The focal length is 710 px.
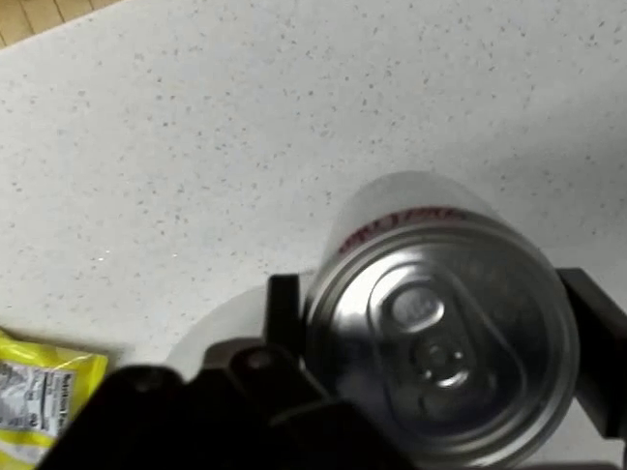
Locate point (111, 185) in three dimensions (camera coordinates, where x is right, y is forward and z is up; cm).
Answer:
(-12.2, 42.5, 3.0)

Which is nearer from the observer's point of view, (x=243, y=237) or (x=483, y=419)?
(x=483, y=419)

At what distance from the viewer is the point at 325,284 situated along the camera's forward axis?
0.485 feet

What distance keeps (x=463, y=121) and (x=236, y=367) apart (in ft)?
1.057

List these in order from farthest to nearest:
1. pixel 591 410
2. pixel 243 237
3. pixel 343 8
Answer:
1. pixel 243 237
2. pixel 343 8
3. pixel 591 410

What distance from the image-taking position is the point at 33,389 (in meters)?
0.423

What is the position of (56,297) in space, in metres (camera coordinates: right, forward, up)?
(-0.163, 0.445, -0.040)

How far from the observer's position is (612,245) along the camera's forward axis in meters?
0.436

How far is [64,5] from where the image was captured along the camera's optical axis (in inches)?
50.69

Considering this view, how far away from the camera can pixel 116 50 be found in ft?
1.322

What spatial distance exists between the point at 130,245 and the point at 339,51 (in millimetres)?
172

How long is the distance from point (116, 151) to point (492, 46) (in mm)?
225

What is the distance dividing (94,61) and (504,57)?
0.765 ft

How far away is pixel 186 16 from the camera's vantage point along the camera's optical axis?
15.65 inches

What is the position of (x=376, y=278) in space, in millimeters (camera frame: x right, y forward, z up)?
(13, 148, -9)

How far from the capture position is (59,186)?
426 mm

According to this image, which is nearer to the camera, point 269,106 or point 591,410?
point 591,410

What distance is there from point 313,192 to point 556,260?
0.508ft

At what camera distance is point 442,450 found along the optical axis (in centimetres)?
14.9

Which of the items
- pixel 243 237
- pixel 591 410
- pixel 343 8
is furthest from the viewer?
pixel 243 237

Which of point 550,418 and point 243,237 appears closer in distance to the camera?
point 550,418

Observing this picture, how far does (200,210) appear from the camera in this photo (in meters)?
0.430

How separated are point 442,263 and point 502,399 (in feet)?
0.102
